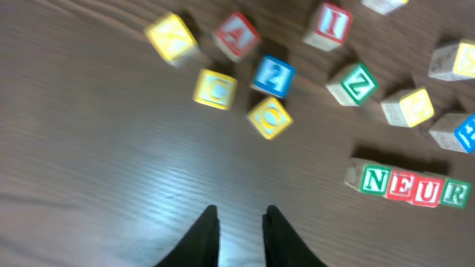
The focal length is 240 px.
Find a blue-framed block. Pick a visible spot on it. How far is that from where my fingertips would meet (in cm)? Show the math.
Where the fingertips would meet: pixel (236, 219), depth ≈ 9.5 cm
Blue-framed block: pixel (276, 73), depth ≈ 21.9 cm
Forward = object depth - fingertip depth = 21.9 - 9.5 = 12.4 cm
Right of the fingertips ≈ 3.5 cm
Down from the fingertips ≈ -8.9 cm
Straight-line distance = √(forward² + right² + down²) = √(12.4² + 3.5² + (-8.9)²) = 15.7 cm
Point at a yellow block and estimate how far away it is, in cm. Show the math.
Location: (271, 119)
Opposite edges: (256, 129), (283, 107)
Apparent size = √((283 - 256)² + (129 - 107)²) = 35 px
Actual size ≈ 3.2 cm
Depth = focal length · actual size / apparent size = 240 · 3.2 / 35 = 21.9 cm
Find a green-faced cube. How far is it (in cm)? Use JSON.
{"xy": [352, 86], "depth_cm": 22.7}
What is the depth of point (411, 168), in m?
0.277
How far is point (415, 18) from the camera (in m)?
0.256
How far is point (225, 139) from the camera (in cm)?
25.3
